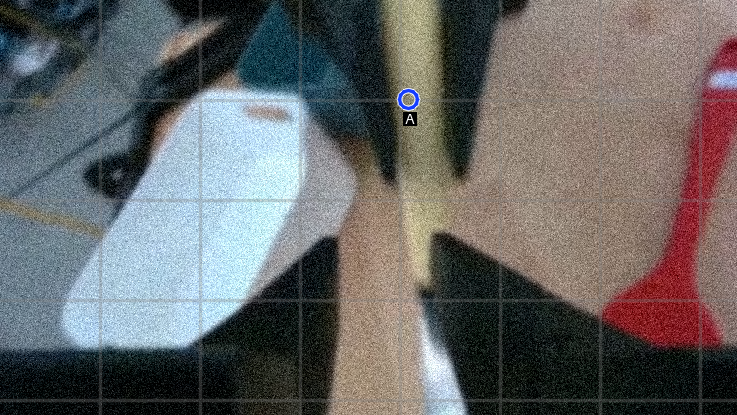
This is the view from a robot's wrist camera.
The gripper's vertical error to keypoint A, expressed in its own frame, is 3.1 centimeters up.
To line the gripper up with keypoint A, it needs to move 0.9 centimeters to the right.
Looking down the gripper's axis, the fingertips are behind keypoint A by 2.9 centimeters.
